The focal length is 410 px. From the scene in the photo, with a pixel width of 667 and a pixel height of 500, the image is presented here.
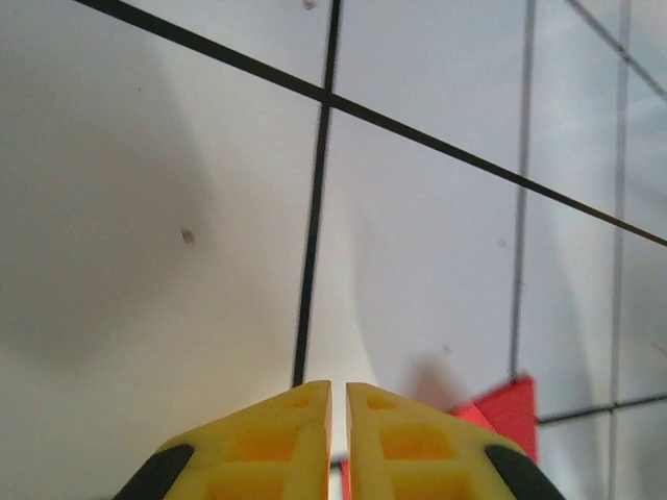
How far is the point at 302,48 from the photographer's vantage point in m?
0.110

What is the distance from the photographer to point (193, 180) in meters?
0.092

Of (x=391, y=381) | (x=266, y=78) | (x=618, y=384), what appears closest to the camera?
(x=266, y=78)

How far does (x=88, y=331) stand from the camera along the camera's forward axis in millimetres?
80

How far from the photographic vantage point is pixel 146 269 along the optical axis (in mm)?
86

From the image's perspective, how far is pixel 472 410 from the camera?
14.7 cm

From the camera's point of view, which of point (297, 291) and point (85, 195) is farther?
point (297, 291)

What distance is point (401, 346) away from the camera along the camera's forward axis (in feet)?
0.420

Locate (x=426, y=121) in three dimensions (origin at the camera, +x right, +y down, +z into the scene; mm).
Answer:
(32, -44, 137)

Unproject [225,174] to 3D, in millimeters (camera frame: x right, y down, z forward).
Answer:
(-25, -18, 97)

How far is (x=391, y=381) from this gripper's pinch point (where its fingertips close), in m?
0.036

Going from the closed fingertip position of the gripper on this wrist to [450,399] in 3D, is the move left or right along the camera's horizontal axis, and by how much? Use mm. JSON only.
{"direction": "right", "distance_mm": 39}

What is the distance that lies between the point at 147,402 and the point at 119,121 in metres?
0.058

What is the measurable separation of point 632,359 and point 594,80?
157 millimetres

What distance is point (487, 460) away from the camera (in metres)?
0.060

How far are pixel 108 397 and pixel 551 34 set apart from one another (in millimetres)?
223

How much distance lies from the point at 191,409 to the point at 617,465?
0.780ft

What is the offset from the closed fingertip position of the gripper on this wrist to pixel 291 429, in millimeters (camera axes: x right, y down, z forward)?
(-8, -3, -22)

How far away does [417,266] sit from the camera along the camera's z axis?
0.436 feet

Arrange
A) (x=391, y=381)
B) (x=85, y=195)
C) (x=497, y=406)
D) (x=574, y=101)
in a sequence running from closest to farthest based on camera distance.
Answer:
(x=85, y=195), (x=391, y=381), (x=497, y=406), (x=574, y=101)

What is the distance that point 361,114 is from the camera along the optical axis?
0.121 metres

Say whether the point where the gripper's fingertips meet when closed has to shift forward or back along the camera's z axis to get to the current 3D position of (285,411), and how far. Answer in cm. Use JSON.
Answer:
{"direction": "back", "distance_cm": 1.8}

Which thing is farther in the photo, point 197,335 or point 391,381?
point 391,381

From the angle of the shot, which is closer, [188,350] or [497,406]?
[188,350]

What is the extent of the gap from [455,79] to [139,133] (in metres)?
0.111

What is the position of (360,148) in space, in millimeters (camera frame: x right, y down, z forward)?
(8, -30, 120)
